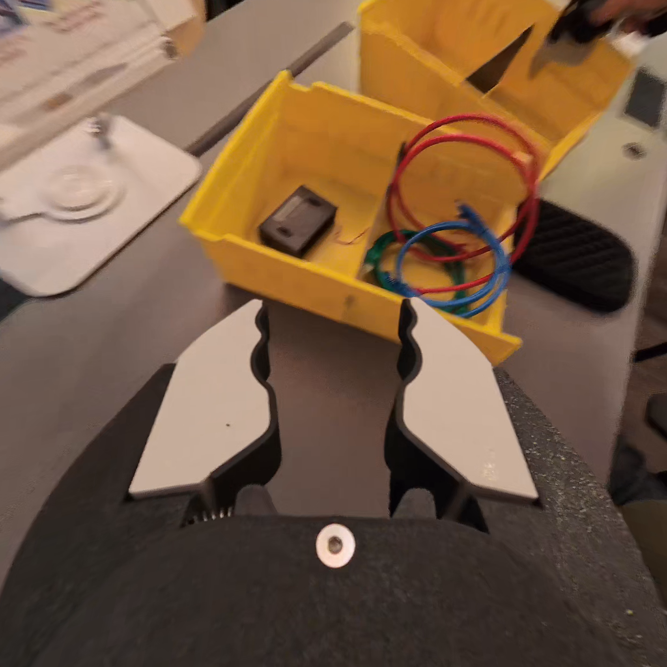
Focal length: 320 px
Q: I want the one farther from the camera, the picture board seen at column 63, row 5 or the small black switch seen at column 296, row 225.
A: The small black switch.
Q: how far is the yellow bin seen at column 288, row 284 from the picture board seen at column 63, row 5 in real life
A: 23.7 cm.
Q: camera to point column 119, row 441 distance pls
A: 7.0 cm.
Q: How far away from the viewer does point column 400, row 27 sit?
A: 43.6 cm.
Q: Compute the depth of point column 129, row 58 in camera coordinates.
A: 24.2 cm.
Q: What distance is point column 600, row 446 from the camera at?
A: 32.8 cm.
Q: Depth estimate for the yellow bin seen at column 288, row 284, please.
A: 28.8 cm.
